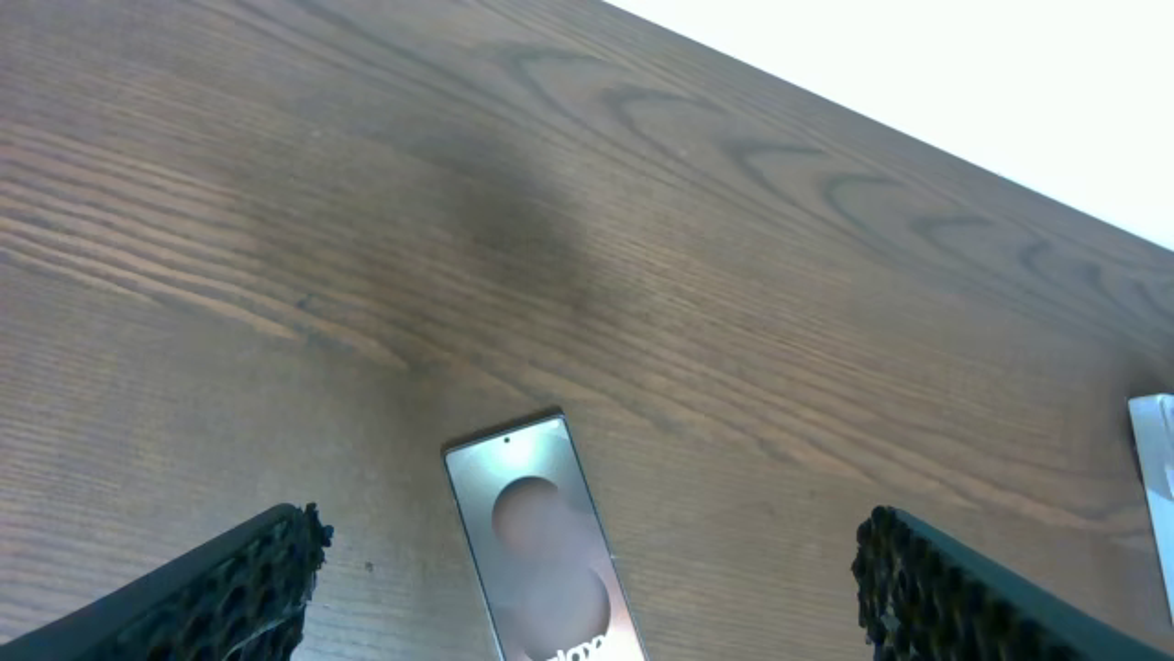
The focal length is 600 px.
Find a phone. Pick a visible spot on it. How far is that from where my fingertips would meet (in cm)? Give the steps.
Where the fingertips would meet: at (585, 542), depth ≈ 9.5 cm
Phone: at (556, 603), depth ≈ 33.8 cm
Ahead = object depth − fingertip depth = 33.8 − 9.5 = 24.3 cm
Right of the fingertips ≈ -1.9 cm
Down from the fingertips ≈ 12.1 cm
Distance = √(ahead² + right² + down²) = √(24.3² + (-1.9)² + 12.1²) = 27.2 cm
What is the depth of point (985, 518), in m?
0.464
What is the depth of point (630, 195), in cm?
44.7
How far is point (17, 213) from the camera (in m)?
0.311
